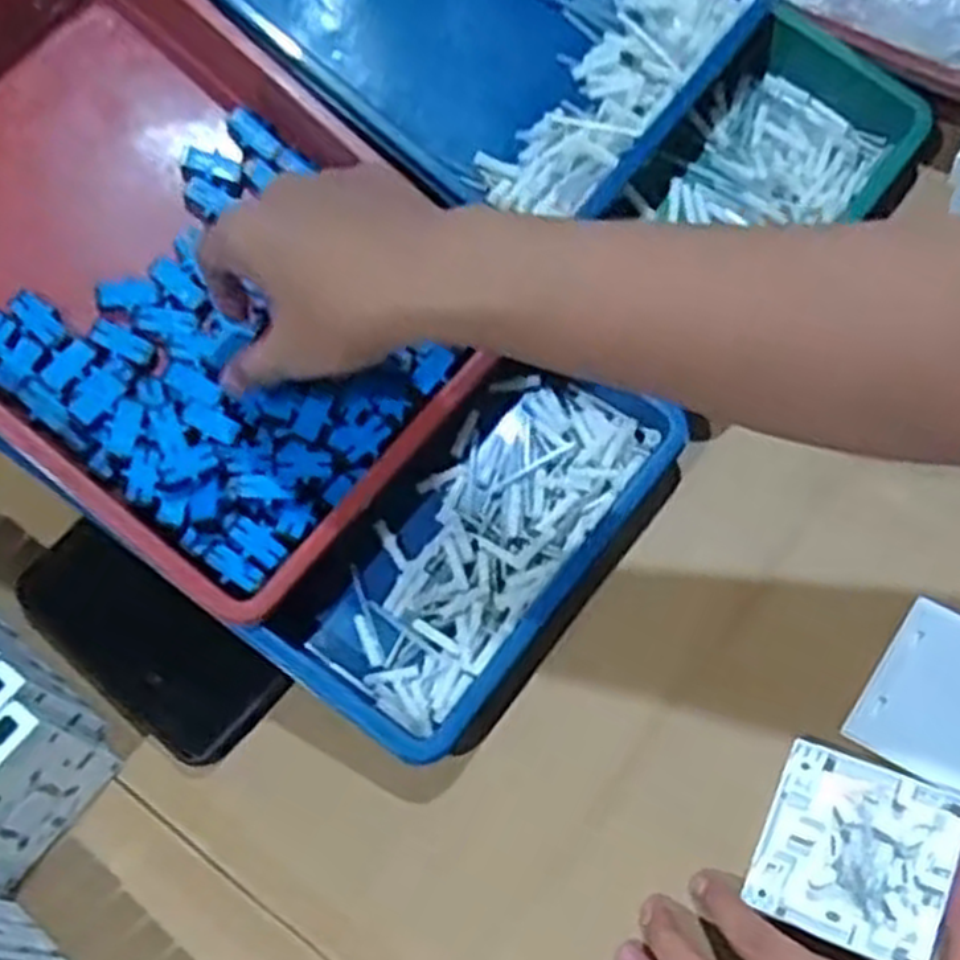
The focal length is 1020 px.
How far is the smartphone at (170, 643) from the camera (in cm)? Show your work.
Opposite edges: (34, 560), (248, 734)
True size parallel to the image plane ≈ 15.1 cm
Size in the image = √((248 − 34)² + (734 − 560)²) = 276 px
Depth = focal length × true size ÷ size in the image = 1020 × 15.1 ÷ 276 = 55.8 cm
